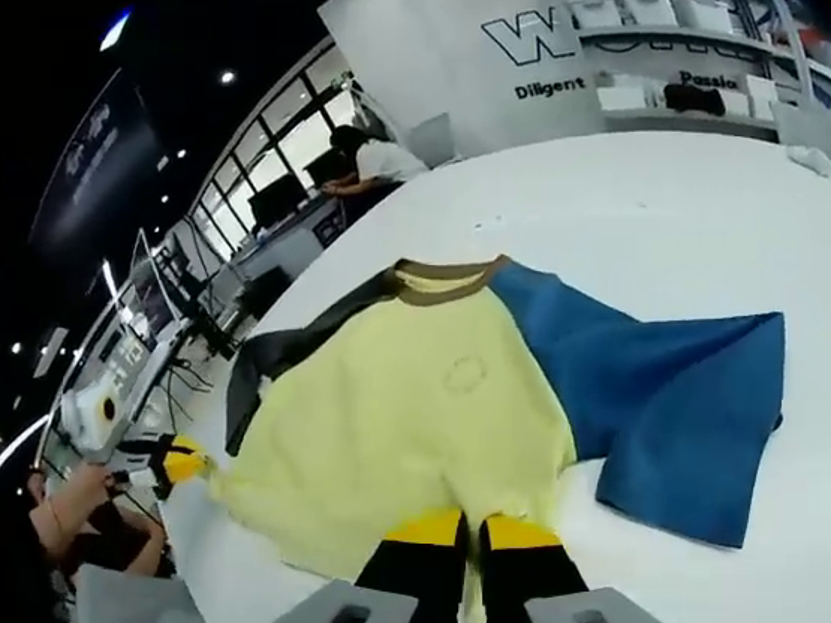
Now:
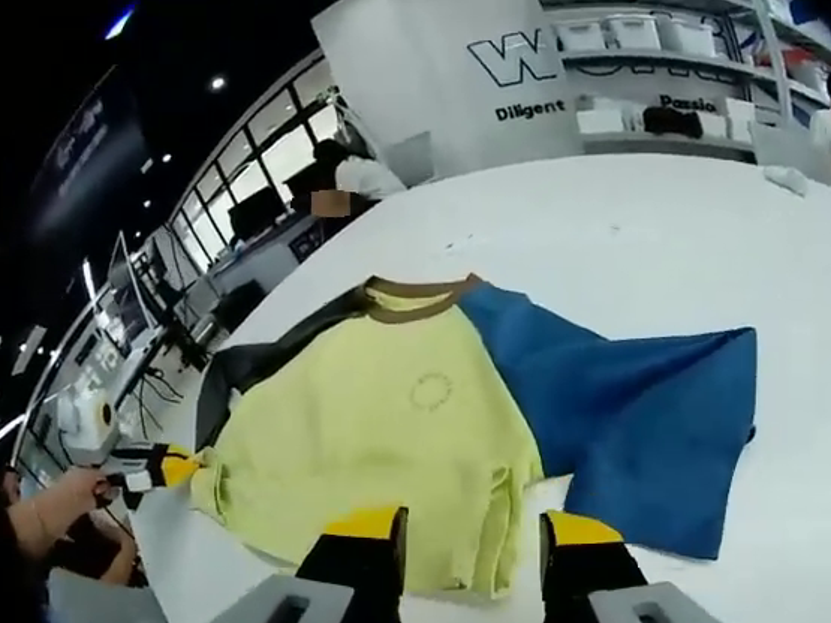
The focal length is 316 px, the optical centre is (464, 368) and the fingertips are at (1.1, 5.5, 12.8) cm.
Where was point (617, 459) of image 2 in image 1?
[649, 443]
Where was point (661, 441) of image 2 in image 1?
[691, 425]
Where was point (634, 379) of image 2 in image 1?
[667, 361]
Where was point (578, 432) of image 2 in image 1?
[612, 415]
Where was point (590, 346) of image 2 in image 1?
[623, 328]
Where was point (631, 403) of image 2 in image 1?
[664, 386]
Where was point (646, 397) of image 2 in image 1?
[678, 380]
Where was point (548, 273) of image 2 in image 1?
[577, 250]
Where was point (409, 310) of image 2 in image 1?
[440, 292]
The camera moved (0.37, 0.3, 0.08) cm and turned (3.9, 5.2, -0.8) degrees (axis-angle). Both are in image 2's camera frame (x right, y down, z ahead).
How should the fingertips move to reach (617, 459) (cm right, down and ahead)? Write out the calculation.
Match in image 1: (649, 443)
Lens distortion: too large to triangulate
Estimated depth ≈ 14.4 cm
Right of the camera ≈ 7.8 cm
Down from the camera ≈ 4.7 cm
Offset = (right, down, depth) - fingertips = (7.8, 4.7, 14.4) - (1.1, 5.5, 12.8) = (6.7, -0.8, 1.6) cm
Is that point where the fingertips would close? no
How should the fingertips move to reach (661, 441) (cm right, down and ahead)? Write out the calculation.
Match in image 1: (691, 425)
Lens distortion: too large to triangulate
Estimated depth ≈ 13.9 cm
Right of the camera ≈ 10.2 cm
Down from the camera ≈ 3.8 cm
Offset = (right, down, depth) - fingertips = (10.2, 3.8, 13.9) - (1.1, 5.5, 12.8) = (9.1, -1.7, 1.1) cm
Is that point where the fingertips would close? no
